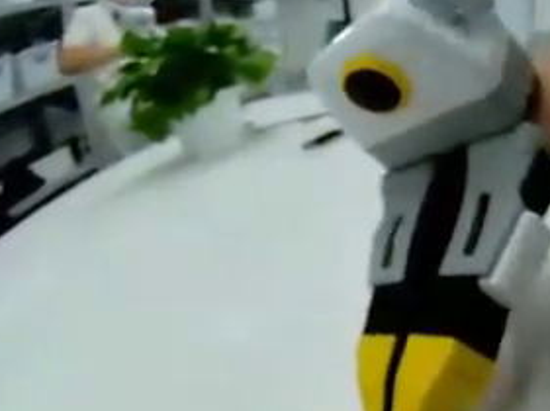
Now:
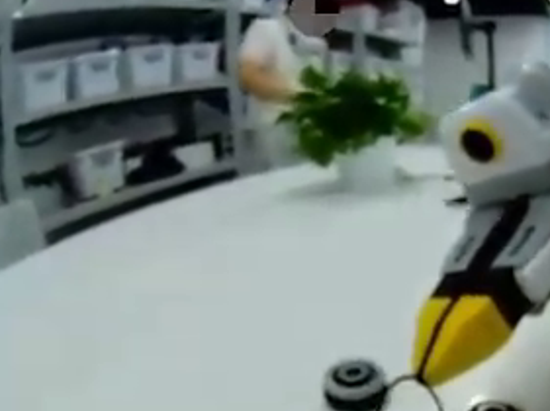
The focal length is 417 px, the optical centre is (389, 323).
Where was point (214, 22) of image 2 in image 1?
[52, 20]
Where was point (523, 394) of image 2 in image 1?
out of view
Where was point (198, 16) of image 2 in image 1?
[35, 18]
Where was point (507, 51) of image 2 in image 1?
out of view
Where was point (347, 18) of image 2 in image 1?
out of view
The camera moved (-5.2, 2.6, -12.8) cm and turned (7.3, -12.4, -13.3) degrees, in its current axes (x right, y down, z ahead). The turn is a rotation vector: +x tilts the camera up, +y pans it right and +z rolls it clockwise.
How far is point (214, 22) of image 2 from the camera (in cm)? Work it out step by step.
Match in image 1: (52, 20)
Lens distortion: too large to triangulate
Depth ~ 204.7 cm
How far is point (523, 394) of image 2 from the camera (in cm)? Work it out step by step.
Match in image 1: out of view, so can't triangulate
Depth ~ 28.1 cm
